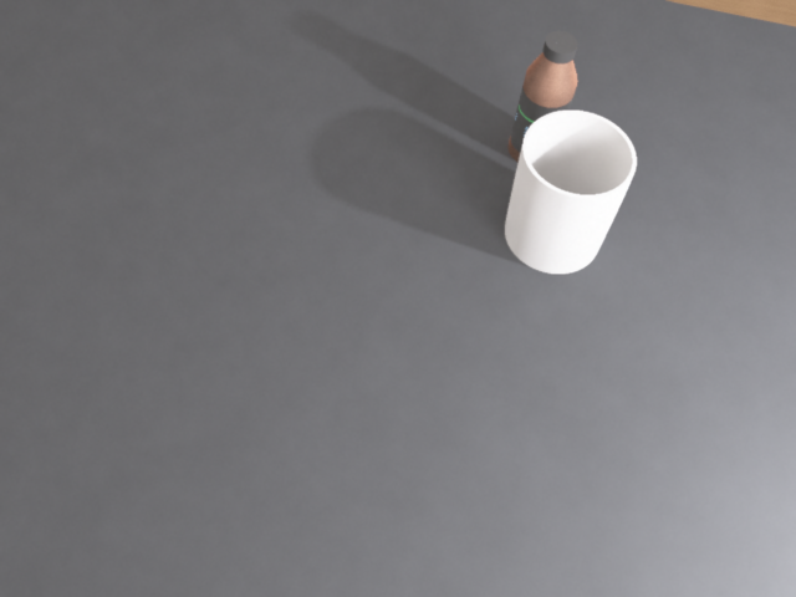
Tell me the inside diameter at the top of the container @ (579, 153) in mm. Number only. 95
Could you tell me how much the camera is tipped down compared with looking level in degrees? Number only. 57
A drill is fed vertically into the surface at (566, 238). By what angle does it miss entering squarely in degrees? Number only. 88
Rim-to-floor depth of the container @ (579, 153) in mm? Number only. 117
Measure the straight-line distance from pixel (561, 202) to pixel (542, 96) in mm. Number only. 134
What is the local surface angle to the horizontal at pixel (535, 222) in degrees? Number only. 88
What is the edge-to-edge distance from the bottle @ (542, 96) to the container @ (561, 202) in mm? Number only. 34
